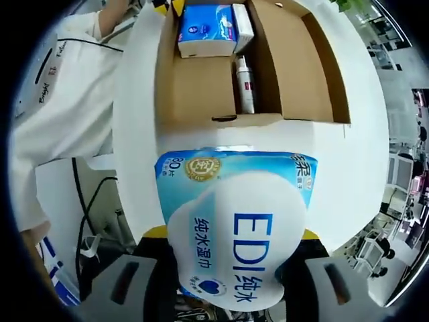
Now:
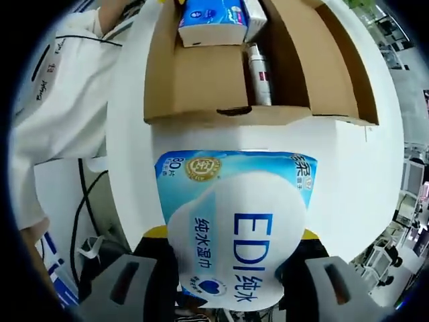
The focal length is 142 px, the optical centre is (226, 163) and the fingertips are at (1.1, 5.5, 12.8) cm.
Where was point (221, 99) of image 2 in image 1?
[213, 106]
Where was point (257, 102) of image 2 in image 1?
[242, 109]
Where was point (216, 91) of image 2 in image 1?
[209, 99]
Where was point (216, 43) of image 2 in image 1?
[209, 55]
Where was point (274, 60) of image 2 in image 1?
[258, 72]
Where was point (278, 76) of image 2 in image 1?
[260, 86]
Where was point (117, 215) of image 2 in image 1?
[121, 212]
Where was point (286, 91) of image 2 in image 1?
[266, 99]
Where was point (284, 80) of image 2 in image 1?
[265, 89]
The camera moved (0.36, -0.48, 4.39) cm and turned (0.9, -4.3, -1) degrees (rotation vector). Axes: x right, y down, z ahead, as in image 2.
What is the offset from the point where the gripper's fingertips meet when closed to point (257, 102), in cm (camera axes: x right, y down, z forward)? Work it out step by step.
Same point in image 1: (242, 109)
Lens distortion: small
Without the rotation = (242, 109) rotated by (-0.9, 4.3, 1) degrees = (254, 111)
Disparity in y = 111 − 102 = 9 px, too small to triangulate
Depth by eye ≈ 17.3 cm
Right of the camera ≈ 4.1 cm
Down from the camera ≈ -8.2 cm
From the fingertips = (right, down, depth) − fingertips = (4.1, -8.2, 17.3) − (1.1, 5.5, 12.8) = (3.0, -13.7, 4.5) cm
Would closing now pinch that exact spot? no
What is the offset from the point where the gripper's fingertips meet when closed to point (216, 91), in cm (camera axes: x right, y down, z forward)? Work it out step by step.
Same point in image 1: (209, 99)
Lens distortion: too large to triangulate
Depth by eye ≈ 18.5 cm
Right of the camera ≈ -1.4 cm
Down from the camera ≈ -10.4 cm
From the fingertips = (right, down, depth) − fingertips = (-1.4, -10.4, 18.5) − (1.1, 5.5, 12.8) = (-2.5, -15.9, 5.7) cm
Would closing now pinch that exact spot? no
